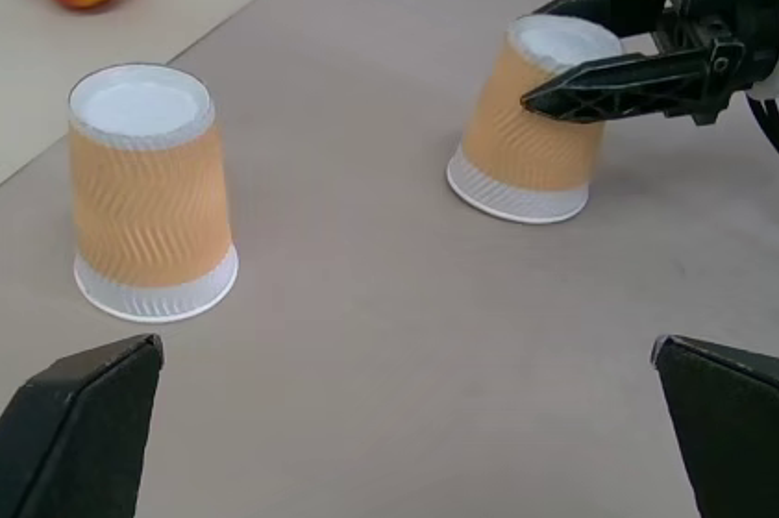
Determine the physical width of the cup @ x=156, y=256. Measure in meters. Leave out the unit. 0.057
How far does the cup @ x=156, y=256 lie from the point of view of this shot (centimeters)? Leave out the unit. 28.9
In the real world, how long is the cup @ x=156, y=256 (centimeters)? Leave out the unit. 10.4
